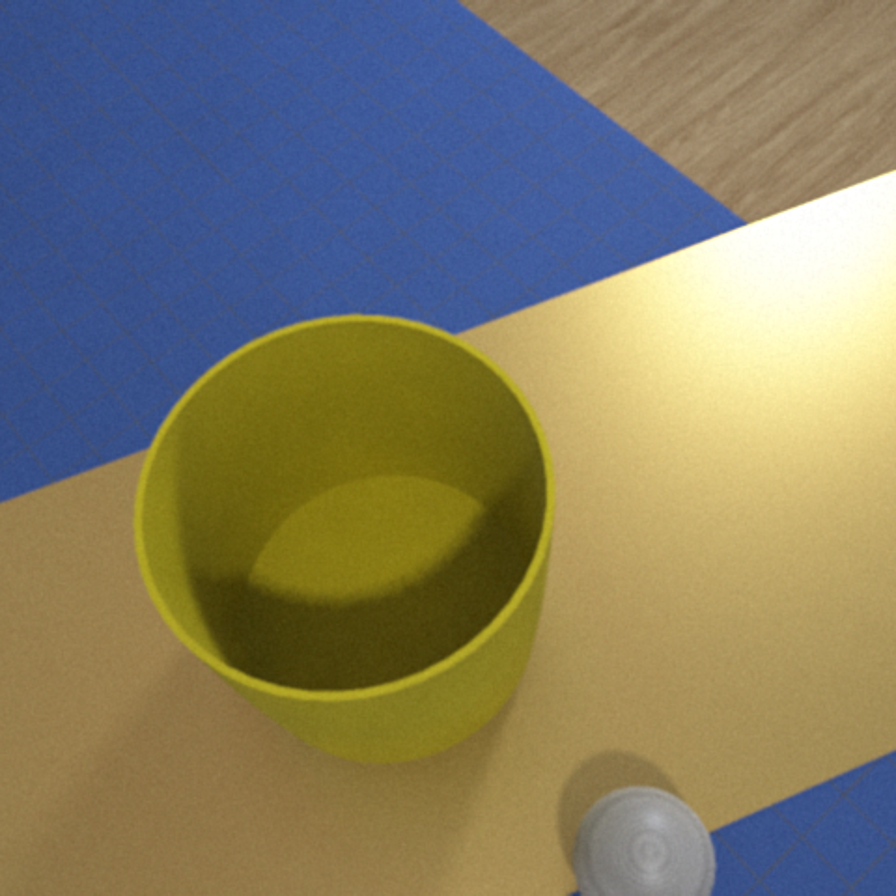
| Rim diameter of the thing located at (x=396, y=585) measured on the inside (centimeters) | 11.3 |
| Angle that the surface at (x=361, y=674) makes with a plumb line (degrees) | 90 |
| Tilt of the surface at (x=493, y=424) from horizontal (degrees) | 88 |
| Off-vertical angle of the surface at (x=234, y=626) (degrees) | 5 |
